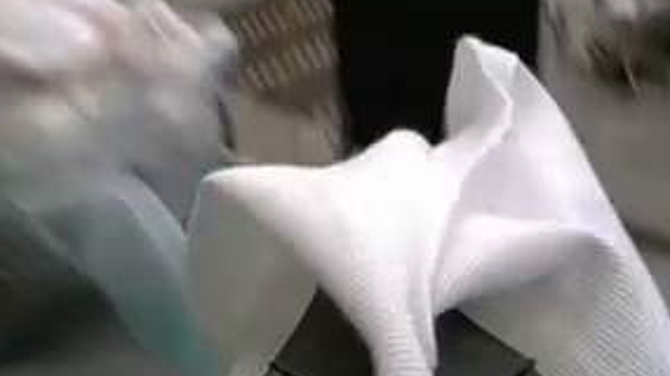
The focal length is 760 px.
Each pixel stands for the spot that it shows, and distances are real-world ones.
the point at (664, 212) → the point at (391, 8) length = 0.99 meters
the point at (356, 356) distance from viewpoint = 0.08 meters
camera-to-point at (619, 71) distance = 3.27 meters
the point at (664, 151) / the point at (654, 111) distance = 0.36 meters
deeper of the point at (664, 212) and the point at (664, 151) = the point at (664, 151)
